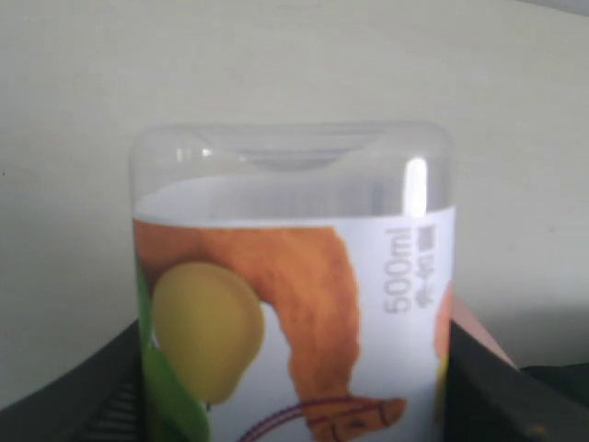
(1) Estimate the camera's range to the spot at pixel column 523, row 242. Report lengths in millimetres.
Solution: 267mm.
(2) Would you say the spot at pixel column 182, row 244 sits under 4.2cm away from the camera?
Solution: No.
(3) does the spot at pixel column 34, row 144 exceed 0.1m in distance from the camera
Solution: Yes.
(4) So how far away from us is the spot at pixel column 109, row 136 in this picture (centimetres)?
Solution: 23.7cm.
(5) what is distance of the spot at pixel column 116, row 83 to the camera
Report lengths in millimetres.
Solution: 240mm.
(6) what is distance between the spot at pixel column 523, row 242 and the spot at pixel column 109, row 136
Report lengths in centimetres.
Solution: 23.8cm.
